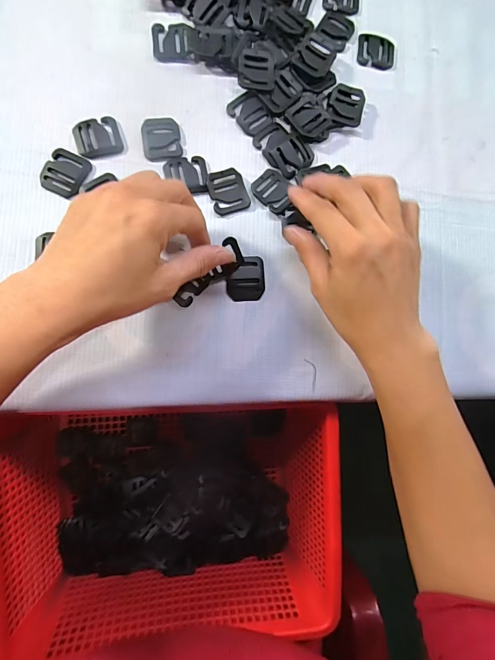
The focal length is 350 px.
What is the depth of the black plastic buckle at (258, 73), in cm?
30.0
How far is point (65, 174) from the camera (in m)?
0.274
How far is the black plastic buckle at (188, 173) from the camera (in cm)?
28.8
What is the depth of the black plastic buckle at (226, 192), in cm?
29.0
